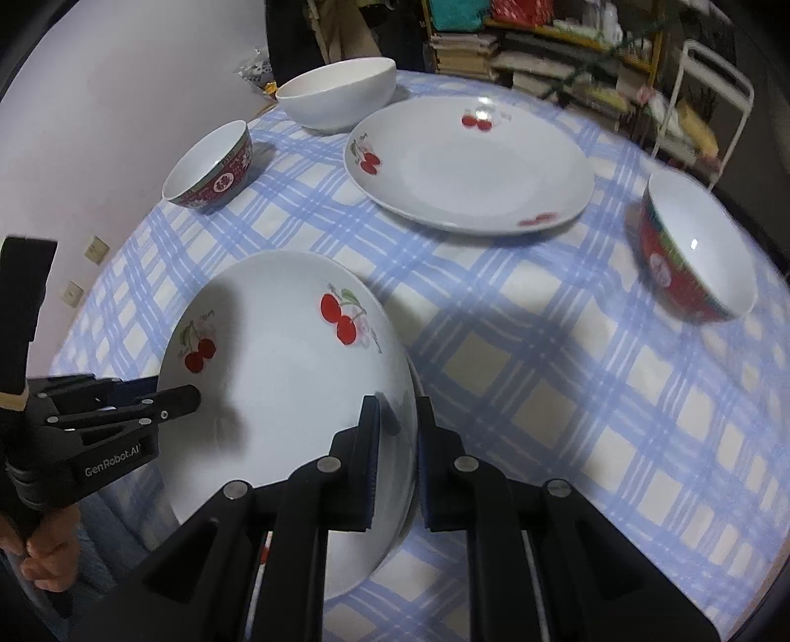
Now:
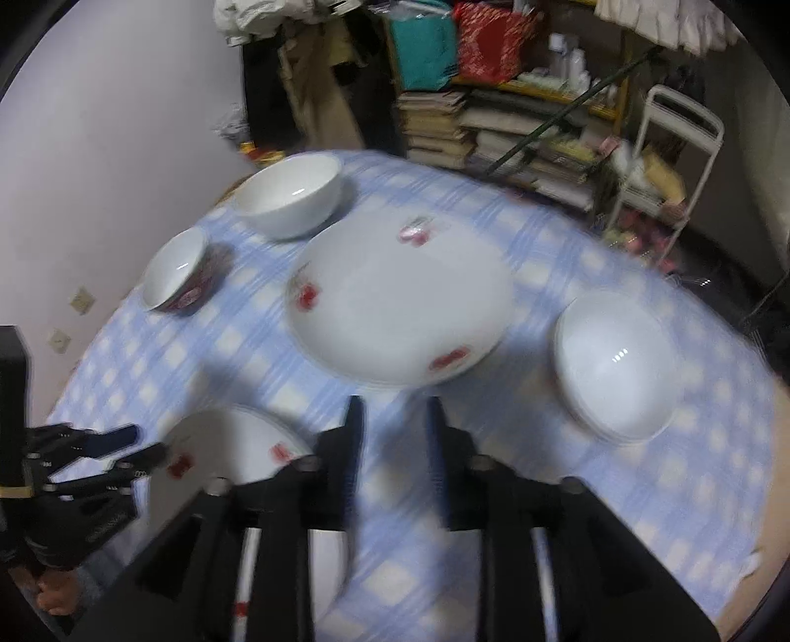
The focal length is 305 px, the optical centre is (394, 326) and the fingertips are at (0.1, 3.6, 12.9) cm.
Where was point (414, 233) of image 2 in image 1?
[479, 119]
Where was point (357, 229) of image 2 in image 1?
[418, 110]
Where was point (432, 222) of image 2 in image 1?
[496, 111]
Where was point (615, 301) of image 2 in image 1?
[689, 188]
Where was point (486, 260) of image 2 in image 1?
[559, 143]
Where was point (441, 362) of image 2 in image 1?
[527, 223]
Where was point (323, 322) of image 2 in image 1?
[388, 186]
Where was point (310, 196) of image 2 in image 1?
[366, 80]
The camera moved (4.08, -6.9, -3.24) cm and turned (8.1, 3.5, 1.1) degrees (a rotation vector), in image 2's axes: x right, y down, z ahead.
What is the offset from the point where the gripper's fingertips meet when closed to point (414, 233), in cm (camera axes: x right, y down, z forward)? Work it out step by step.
Same point in image 1: (479, 119)
Lens distortion: too large to triangulate
Depth ~ 29.3 cm
Right of the camera ~ 2.0 cm
Down from the camera ~ -9.2 cm
From the fingertips = (right, down, depth) - fingertips = (2.0, -9.2, 29.3) - (0.1, 3.6, 12.9) = (1.9, -12.8, 16.4) cm
Between the fingers? no
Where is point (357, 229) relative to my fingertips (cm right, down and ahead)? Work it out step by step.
Same point in image 1: (418, 110)
Lens distortion: too large to triangulate
Depth ~ 28.8 cm
Right of the camera ~ -3.6 cm
Down from the camera ~ -9.6 cm
From the fingertips = (right, down, depth) - fingertips = (-3.6, -9.6, 28.8) - (0.1, 3.6, 12.9) = (-3.7, -13.2, 15.9) cm
Between the fingers? no
